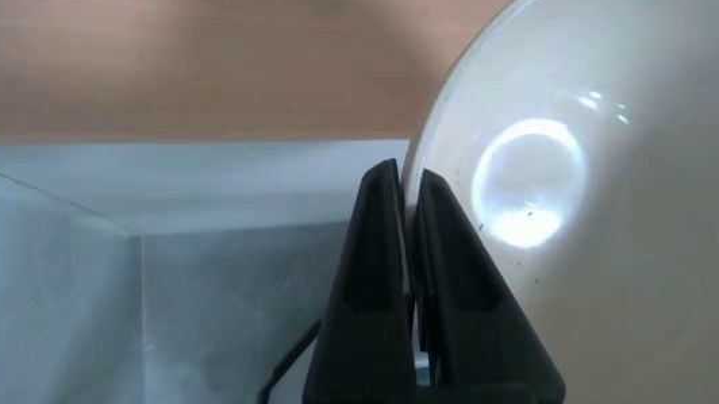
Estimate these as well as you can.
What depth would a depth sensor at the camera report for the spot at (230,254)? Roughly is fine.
Approx. 0.90 m.
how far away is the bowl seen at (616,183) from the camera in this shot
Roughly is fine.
Approx. 0.17 m.
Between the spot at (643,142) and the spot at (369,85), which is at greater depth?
The spot at (369,85).
